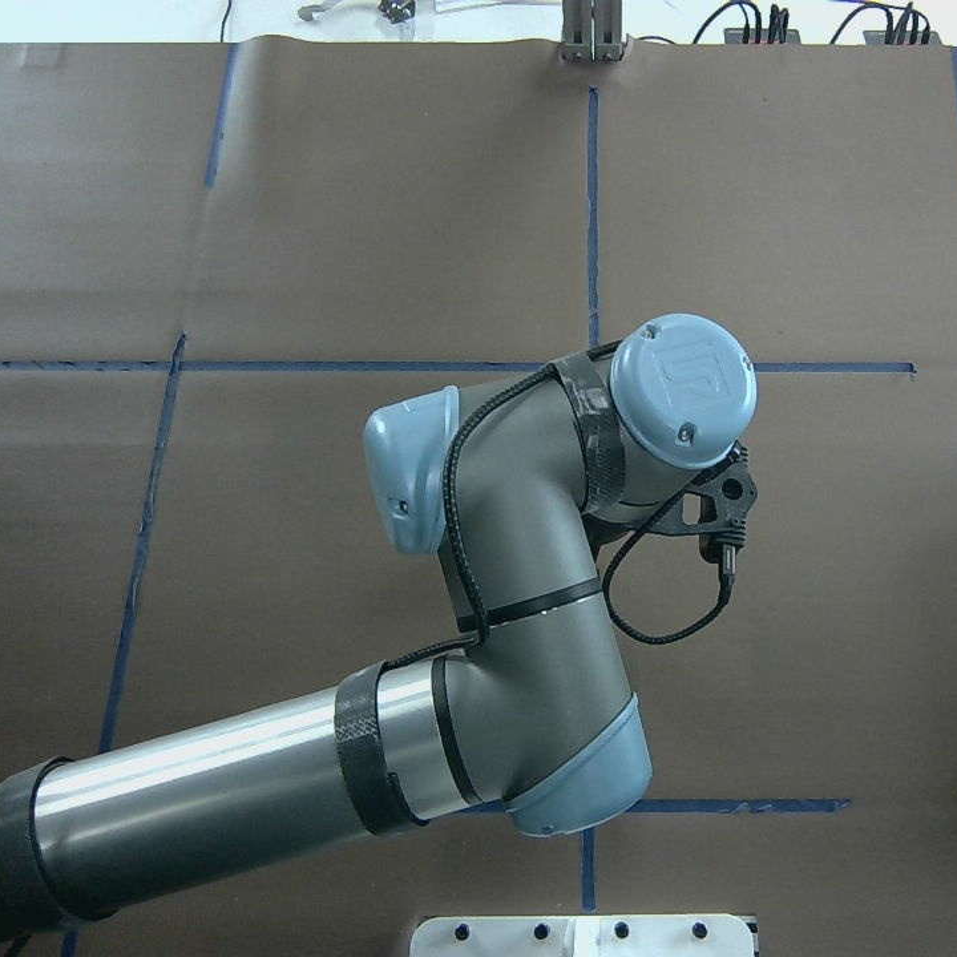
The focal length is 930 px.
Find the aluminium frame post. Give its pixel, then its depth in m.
(590, 29), 0.991 m
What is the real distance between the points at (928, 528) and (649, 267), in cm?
37.1
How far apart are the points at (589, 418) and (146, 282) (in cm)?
67.8
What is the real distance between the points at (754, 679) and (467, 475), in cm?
44.0
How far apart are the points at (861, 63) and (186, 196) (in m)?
0.74
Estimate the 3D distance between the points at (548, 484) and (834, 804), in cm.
45.8
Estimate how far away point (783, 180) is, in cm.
98.0
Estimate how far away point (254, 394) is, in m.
0.89
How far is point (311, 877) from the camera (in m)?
0.74
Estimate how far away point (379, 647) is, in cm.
80.0
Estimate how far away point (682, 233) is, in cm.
95.5
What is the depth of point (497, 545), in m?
0.44
